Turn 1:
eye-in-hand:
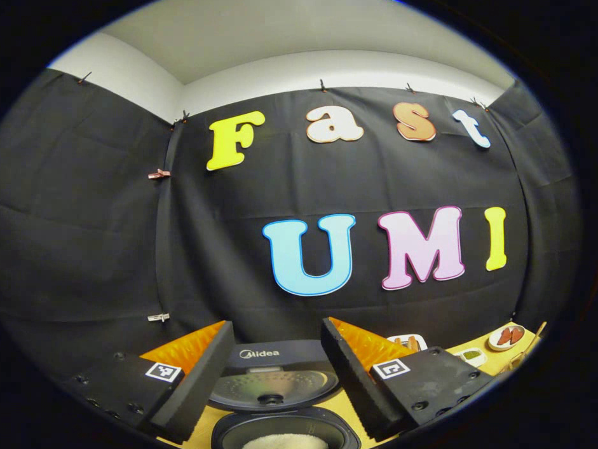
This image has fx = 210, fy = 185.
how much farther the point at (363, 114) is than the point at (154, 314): 16.1 cm
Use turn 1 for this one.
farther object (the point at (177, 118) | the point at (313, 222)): the point at (177, 118)
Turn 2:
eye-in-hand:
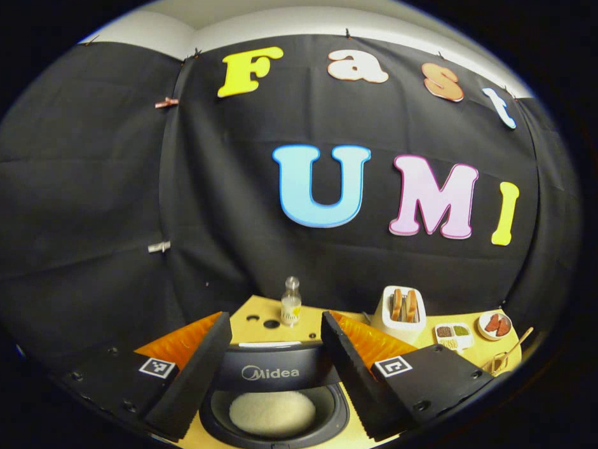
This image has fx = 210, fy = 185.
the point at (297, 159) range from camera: 66.4 cm
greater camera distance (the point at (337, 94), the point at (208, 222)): the point at (208, 222)
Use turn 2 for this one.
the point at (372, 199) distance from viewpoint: 63.5 cm
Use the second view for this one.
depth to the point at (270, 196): 70.3 cm
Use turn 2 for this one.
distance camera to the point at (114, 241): 49.7 cm
